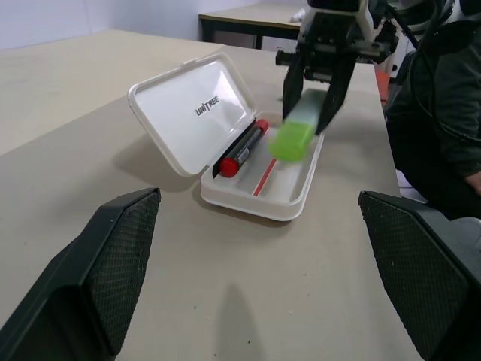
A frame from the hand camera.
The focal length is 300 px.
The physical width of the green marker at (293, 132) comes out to 3.0 cm.
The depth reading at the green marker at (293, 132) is 24.7 cm.
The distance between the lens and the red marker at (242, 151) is 28.4 cm.
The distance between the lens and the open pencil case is 27.1 cm.
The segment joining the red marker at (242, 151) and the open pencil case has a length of 3.7 cm.
